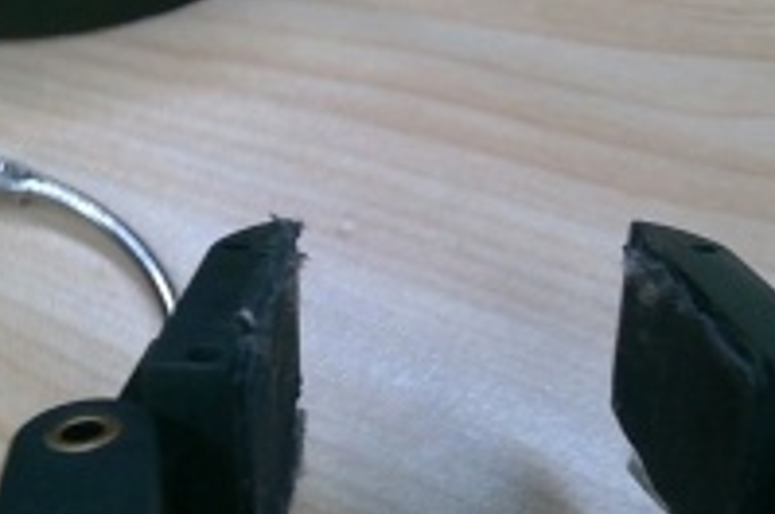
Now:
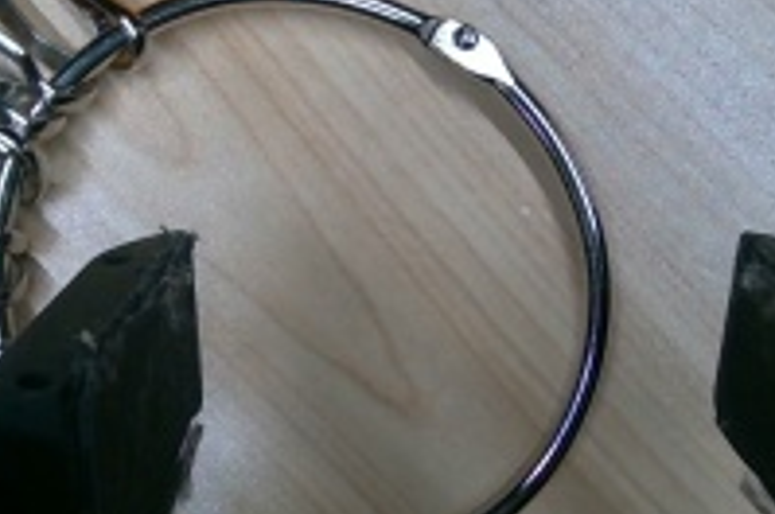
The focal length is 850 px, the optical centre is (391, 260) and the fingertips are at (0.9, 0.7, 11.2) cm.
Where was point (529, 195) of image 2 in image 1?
[95, 266]
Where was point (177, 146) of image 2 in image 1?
out of view
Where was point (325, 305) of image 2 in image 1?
out of view
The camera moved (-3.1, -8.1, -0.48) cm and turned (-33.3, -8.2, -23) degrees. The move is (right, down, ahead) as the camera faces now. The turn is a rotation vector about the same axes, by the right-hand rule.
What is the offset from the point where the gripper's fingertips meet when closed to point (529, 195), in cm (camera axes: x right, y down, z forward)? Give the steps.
Same point in image 1: (95, 266)
Lens distortion: small
With the camera's turn undone = (95, 266) rotated by (33.3, 8.2, 23) degrees = (312, -389)
Disparity in y = -389 - 195 = -584 px
Pixels from centre = -389 - 260 = -649 px
Depth = (focal length × move down - pixels from centre × move ahead) / disparity = (850 × (-8.1) - (-649) × (-0.48)) / (-584) = (-6885 - 311.52) / (-584) = -7196.52 / (-584) = 12.3 cm
Right of the camera = (x - centre x) × depth / focal length = (529 - 391) × 12.3 / 850 = 2.0 cm
Down from the camera = (y - centre y) × depth / focal length = (195 - 260) × 12.3 / 850 = -0.9 cm
From the fingertips = (right, down, depth) - fingertips = (2.0, -0.9, 12.3) - (0.9, 0.7, 11.2) = (1.1, -1.6, 1.1) cm
Between the fingers? maybe
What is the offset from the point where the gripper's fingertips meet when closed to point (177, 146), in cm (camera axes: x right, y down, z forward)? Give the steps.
Same point in image 1: out of view, so can't triangulate
Estimated depth ≈ 12.3 cm
Right of the camera = (x - centre x) × depth / focal length = (177 - 391) × 12.3 / 850 = -3.1 cm
Down from the camera = (y - centre y) × depth / focal length = (146 - 260) × 12.3 / 850 = -1.6 cm
From the fingertips = (right, down, depth) - fingertips = (-3.1, -1.6, 12.3) - (0.9, 0.7, 11.2) = (-4.0, -2.3, 1.1) cm
Between the fingers? no
